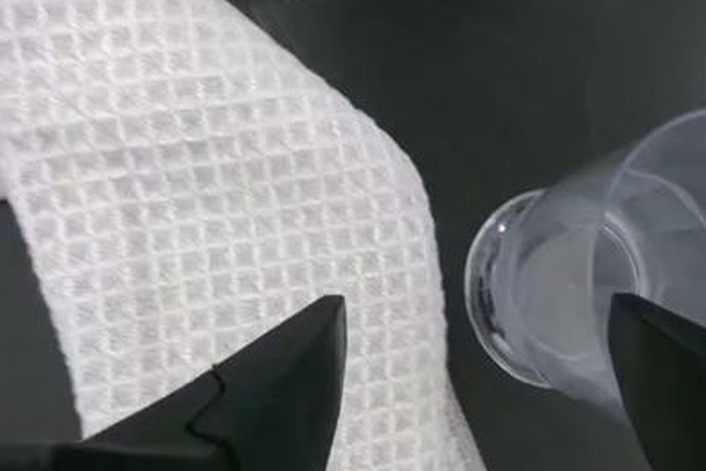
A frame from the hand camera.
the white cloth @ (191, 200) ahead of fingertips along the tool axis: 0.047m
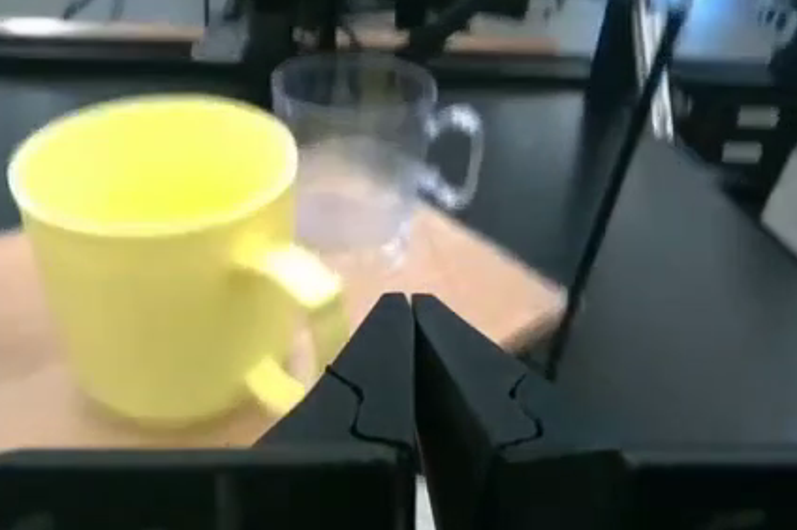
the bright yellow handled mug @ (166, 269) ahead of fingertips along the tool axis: 0.066m
